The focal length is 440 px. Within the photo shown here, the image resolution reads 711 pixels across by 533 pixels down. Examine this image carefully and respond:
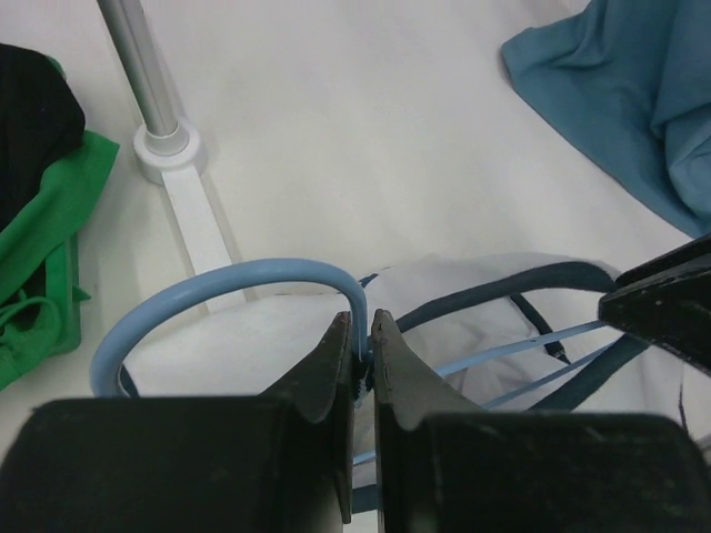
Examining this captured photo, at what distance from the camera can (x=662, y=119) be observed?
0.458 m

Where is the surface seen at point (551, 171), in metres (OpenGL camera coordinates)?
(0.200, 0.100, -0.453)

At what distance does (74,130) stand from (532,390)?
368mm

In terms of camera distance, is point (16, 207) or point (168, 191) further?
point (168, 191)

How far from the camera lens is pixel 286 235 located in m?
0.379

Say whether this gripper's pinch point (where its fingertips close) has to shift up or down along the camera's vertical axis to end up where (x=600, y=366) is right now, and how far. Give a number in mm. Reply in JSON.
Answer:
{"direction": "down", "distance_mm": 26}

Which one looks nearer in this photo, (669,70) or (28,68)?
(28,68)

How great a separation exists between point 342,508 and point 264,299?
0.884 feet

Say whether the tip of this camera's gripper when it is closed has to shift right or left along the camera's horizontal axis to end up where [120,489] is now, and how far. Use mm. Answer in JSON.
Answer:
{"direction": "left", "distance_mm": 18}

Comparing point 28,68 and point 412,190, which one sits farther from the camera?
point 412,190

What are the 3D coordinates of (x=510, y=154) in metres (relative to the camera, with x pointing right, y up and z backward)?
(0.157, 0.118, -0.454)

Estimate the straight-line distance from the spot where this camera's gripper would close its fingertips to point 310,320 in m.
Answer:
0.177

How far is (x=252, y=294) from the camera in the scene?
1.149ft

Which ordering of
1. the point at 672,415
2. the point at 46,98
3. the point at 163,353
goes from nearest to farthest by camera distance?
the point at 163,353
the point at 46,98
the point at 672,415

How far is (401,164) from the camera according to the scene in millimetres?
428

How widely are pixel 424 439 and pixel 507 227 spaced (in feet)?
1.345

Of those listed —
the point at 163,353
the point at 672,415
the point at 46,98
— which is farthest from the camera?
the point at 672,415

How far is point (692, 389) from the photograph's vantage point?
1.236 feet

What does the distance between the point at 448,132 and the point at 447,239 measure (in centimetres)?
12.7

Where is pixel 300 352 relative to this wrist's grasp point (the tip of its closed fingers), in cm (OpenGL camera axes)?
(-4.4, -4.2, -16.0)

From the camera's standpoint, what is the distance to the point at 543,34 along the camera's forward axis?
19.67 inches

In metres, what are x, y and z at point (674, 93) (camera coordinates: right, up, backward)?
(0.320, 0.177, -0.437)

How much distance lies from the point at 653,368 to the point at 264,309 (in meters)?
0.322

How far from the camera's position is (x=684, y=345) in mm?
159

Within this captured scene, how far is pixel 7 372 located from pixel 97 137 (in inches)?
6.96

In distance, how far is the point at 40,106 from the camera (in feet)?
0.994

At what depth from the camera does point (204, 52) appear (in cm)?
45.0
